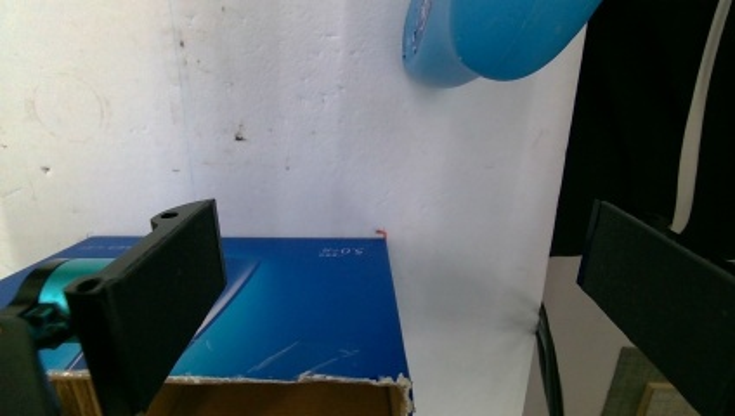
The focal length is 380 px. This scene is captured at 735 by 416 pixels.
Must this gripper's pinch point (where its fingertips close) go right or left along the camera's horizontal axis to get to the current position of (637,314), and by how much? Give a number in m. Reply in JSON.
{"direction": "right", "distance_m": 0.049}

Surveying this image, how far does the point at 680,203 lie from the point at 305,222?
373 millimetres

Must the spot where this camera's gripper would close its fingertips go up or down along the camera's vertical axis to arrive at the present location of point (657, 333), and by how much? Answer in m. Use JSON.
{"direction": "down", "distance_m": 0.018}

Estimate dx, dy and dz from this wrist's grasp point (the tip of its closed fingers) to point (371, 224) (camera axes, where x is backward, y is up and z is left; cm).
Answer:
(-19.7, -0.6, 0.6)

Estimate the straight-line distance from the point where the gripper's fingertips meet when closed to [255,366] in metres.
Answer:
0.10

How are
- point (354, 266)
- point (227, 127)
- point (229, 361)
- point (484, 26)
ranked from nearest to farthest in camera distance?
point (484, 26)
point (229, 361)
point (354, 266)
point (227, 127)

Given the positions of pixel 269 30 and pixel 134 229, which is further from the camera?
pixel 134 229

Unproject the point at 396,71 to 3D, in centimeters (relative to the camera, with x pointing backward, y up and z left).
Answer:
(-27.8, 10.1, -2.1)

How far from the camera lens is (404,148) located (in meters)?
0.29

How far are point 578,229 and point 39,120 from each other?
1.614ft

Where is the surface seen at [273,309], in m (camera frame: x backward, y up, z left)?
(-0.207, -0.056, 0.052)

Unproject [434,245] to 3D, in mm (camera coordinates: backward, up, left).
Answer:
(-318, -31, -56)

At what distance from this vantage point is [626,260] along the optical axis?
85 millimetres

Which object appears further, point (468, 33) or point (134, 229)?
point (134, 229)

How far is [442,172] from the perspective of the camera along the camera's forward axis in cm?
30.0

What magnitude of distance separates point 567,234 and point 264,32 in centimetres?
35.4

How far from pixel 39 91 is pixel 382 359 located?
12.31 inches

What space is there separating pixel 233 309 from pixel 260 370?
0.06 metres

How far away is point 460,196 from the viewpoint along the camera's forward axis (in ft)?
1.00

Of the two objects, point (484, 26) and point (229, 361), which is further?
point (229, 361)

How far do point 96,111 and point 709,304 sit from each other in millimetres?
353

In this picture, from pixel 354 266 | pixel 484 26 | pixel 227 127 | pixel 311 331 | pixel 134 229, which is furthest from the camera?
pixel 134 229

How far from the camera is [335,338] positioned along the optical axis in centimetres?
18.2

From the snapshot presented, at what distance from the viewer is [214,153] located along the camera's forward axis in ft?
0.96

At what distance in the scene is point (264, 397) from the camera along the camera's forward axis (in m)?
0.27

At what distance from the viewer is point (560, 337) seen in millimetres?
1095

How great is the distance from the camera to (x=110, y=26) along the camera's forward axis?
0.27 m
